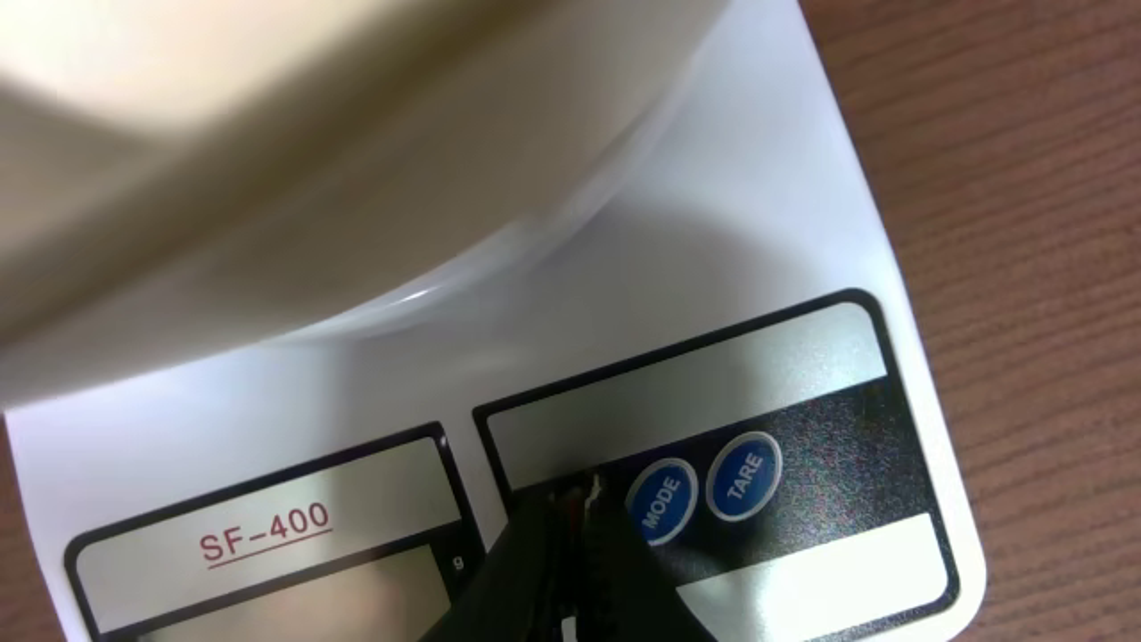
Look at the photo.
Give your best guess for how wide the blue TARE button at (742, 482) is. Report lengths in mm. It's about 11 millimetres across.
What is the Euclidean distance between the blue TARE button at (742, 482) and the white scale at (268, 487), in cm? About 8 centimetres, straight-line.
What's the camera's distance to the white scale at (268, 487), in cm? 10 centimetres from the camera.
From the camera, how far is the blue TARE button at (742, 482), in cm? I'd estimate 9 centimetres.
